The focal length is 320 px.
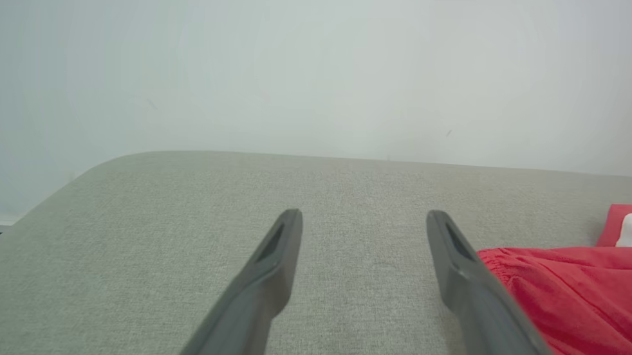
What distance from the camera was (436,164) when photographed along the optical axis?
46.1 cm

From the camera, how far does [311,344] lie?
19.9 centimetres

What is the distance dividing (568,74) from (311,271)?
67.9 centimetres

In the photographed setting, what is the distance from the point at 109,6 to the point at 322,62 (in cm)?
36.4

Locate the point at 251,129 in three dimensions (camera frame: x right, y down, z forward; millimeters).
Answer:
(-127, -95, 656)

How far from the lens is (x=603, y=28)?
0.551 metres

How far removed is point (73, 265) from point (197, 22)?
45.8 cm

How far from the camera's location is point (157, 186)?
38.5 cm

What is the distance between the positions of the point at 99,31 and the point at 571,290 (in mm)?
749

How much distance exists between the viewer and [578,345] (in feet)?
0.523

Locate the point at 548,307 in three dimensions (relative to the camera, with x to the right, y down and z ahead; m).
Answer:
(0.142, 0.079, 0.167)

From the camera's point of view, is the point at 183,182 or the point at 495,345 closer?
the point at 495,345

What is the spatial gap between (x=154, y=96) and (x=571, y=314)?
0.697 metres

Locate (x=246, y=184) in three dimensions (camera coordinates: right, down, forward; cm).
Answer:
(-8.1, 0.9, 38.2)

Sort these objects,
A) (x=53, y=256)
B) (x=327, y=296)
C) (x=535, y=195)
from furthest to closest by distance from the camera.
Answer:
(x=535, y=195), (x=53, y=256), (x=327, y=296)

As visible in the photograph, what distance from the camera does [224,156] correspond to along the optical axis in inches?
18.56

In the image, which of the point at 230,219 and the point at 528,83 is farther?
the point at 528,83

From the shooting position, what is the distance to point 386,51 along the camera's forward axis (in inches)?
23.11

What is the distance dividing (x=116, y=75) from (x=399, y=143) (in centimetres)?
55.2

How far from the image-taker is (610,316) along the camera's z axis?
166 mm

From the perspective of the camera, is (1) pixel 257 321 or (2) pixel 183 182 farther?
(2) pixel 183 182

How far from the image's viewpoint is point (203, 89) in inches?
24.63

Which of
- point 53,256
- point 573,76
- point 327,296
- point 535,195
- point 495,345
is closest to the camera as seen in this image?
point 495,345
